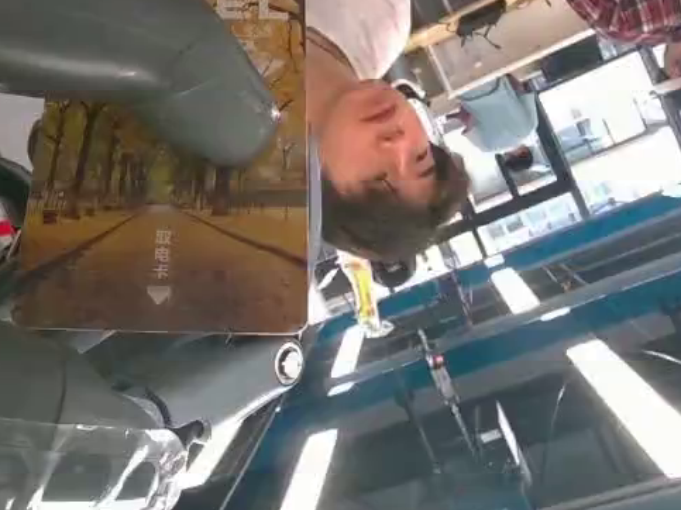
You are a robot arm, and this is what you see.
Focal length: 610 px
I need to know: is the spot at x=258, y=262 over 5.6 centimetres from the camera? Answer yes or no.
yes
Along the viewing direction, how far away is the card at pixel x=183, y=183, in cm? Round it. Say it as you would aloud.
twelve centimetres
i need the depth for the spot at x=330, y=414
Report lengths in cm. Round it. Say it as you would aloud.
three hundred sixty-four centimetres
